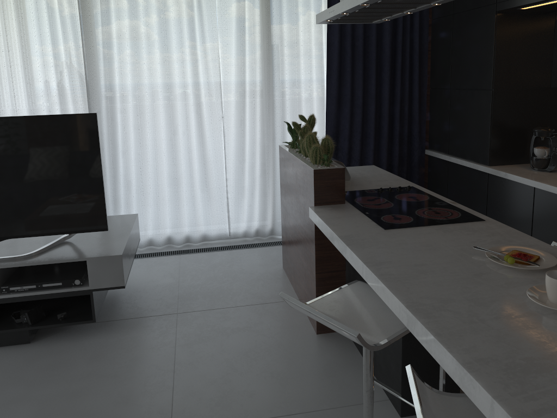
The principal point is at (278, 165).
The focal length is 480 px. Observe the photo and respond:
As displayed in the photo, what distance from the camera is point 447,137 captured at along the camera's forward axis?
13.5ft

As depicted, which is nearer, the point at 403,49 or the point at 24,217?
the point at 24,217

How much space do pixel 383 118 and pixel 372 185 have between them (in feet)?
4.89

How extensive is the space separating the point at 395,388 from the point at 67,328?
197 centimetres

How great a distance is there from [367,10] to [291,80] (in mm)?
1644

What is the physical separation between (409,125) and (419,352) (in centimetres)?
284

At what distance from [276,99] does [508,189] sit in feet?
6.60

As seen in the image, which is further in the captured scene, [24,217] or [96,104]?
[96,104]

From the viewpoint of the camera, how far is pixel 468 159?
3828mm

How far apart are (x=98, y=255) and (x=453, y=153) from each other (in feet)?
9.49

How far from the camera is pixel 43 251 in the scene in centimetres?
279

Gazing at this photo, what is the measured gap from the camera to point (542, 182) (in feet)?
9.91

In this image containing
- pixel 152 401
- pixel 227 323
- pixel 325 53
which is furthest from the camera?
pixel 325 53

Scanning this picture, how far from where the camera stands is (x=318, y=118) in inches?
172

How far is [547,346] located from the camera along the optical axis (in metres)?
1.22

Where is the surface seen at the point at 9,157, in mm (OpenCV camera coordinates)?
(-1513, -51, 2703)

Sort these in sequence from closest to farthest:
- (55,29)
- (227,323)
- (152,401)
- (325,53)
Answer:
(152,401) → (227,323) → (55,29) → (325,53)

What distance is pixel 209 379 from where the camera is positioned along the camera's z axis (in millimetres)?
2376

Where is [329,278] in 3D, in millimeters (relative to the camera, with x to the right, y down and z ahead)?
(290, 637, 2712)

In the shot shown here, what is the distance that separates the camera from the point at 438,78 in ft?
13.8

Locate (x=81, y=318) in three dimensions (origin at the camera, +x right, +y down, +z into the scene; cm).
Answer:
(-113, 88, 276)

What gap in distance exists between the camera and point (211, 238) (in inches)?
172

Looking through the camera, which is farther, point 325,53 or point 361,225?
point 325,53
